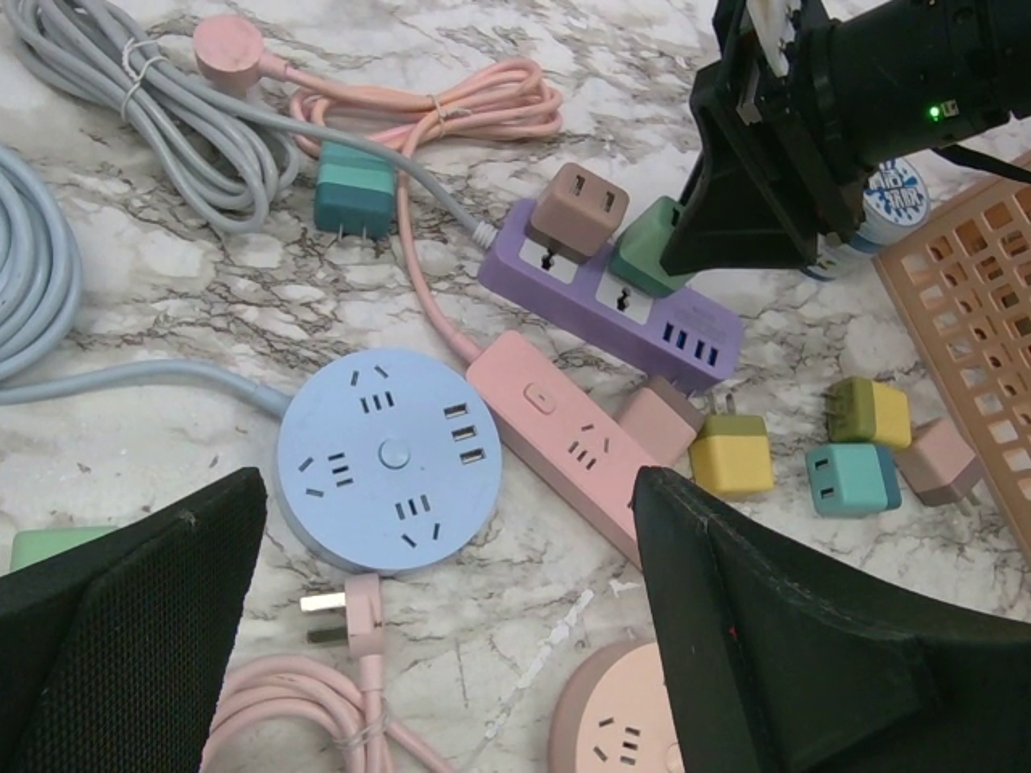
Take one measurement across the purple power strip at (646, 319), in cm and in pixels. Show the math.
True size ≈ 15.8 cm
Endpoints: (498, 238), (734, 367)
Size in pixels = √((734 − 498)² + (367 − 238)²) = 269 px
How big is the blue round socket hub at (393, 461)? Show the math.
True size ≈ 10.6 cm
Endpoints: (277, 461), (501, 461)
Size in pixels = 501 − 277 = 224 px
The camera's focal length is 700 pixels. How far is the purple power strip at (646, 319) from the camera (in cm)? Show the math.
Distance from the camera = focal length × true size ÷ size in pixels = 700 × 15.8 ÷ 269 = 41.1 cm
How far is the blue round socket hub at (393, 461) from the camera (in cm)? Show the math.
Distance from the camera = focal length × true size ÷ size in pixels = 700 × 10.6 ÷ 224 = 33.1 cm
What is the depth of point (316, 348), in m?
0.366
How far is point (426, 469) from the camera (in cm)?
33.4
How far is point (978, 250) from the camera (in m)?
0.461
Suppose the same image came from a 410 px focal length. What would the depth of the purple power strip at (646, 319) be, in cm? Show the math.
Distance from the camera = focal length × true size ÷ size in pixels = 410 × 15.8 ÷ 269 = 24.1 cm
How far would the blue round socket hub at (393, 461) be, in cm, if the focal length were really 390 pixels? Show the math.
Distance from the camera = focal length × true size ÷ size in pixels = 390 × 10.6 ÷ 224 = 18.5 cm
